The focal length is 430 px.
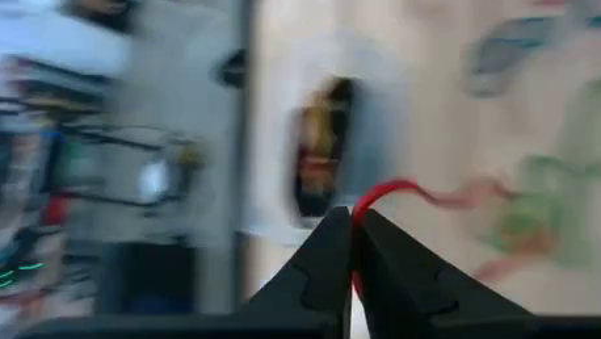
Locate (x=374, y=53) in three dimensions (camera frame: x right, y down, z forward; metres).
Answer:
(0.080, -0.124, 0.448)

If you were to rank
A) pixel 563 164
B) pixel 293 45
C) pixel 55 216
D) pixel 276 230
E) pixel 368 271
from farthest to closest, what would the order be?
pixel 55 216
pixel 293 45
pixel 276 230
pixel 563 164
pixel 368 271

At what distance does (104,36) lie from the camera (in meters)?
4.569

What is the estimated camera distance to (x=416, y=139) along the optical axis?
0.377m

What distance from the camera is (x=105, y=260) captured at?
2.726 meters

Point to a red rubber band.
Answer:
(396, 184)

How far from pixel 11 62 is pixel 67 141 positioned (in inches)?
52.86

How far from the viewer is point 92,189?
3786 mm

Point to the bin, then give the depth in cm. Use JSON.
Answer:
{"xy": [332, 149], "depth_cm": 41.6}

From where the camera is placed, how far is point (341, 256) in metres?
0.077

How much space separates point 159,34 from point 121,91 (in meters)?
0.770

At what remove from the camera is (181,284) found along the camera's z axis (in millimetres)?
2819

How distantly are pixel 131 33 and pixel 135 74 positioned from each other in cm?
45.1

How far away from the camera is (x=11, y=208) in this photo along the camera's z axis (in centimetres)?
328.7

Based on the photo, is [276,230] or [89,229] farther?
[89,229]

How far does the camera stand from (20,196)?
3.323 meters

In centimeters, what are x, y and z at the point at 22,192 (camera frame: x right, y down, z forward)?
(-213.0, 17.4, 333.0)

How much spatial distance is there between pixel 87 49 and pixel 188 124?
176.3 cm

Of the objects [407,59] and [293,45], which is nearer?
[407,59]
